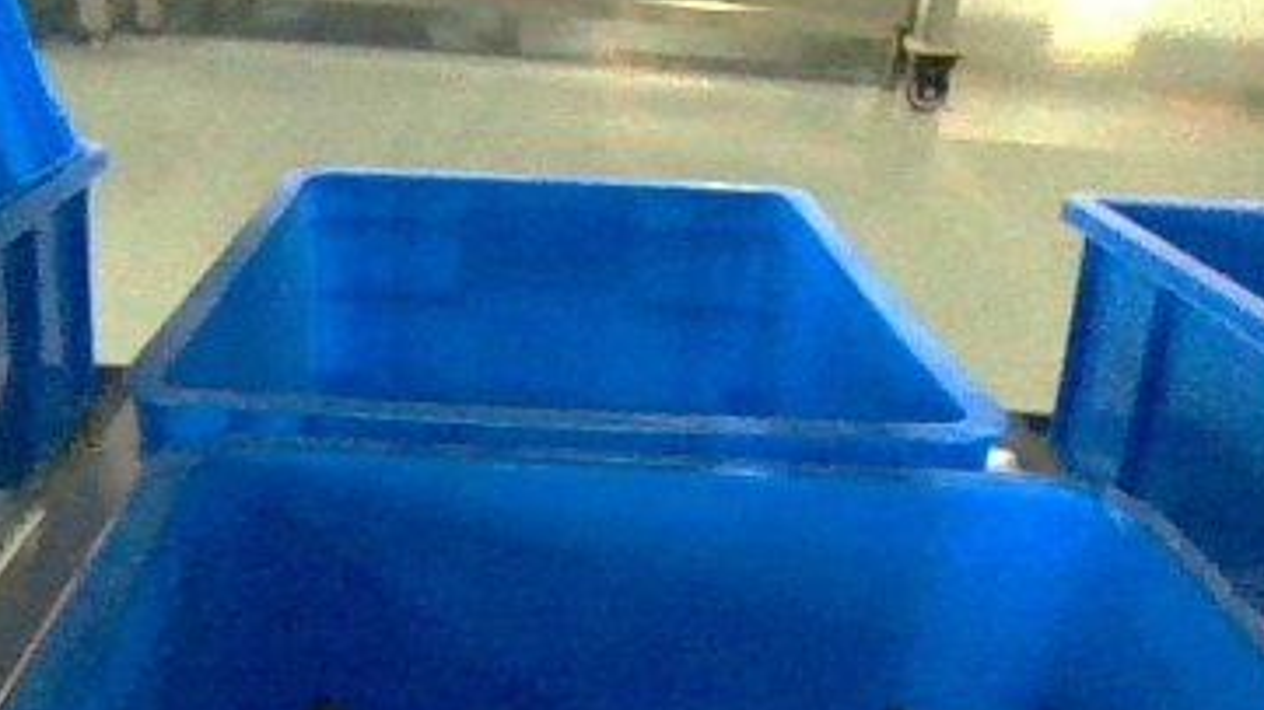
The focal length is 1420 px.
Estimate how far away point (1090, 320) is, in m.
0.844
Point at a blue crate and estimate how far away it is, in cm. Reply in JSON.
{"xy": [670, 320], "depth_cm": 89.2}
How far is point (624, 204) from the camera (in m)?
0.872
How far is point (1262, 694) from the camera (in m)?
0.359
